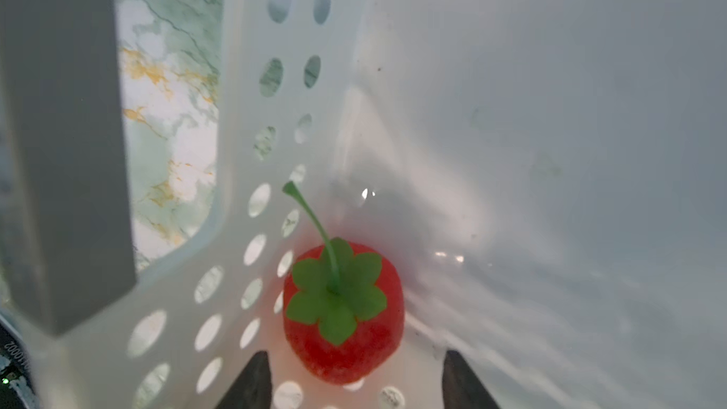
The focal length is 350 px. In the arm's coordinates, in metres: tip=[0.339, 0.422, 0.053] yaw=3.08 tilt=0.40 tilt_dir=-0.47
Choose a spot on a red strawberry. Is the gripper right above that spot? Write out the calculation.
Red strawberry: pixel (349, 320)
Where the gripper would land: (361, 331)
Offset right in the image: about -0.004 m
Offset up in the image: about 0.003 m
Image right, in the arm's axes = (cos(yaw), sin(yaw)) = (cos(3.08), sin(3.08)) = (-0.998, 0.062)
Image up, in the arm's axes = (-sin(yaw), cos(yaw)) = (-0.062, -0.998)
Move = offset right * image right + offset up * image up = -0.004 * (-0.998, 0.062) + 0.003 * (-0.062, -0.998) = (0.004, -0.003) m
Target = tip + move = (0.339, 0.422) + (0.004, -0.003) = (0.343, 0.419) m
Length of the move = sqrt(0.004^2 + (-0.003)^2) = 0.005 m
Lined up (within 0.02 m)? 0.005 < 0.02, so yes
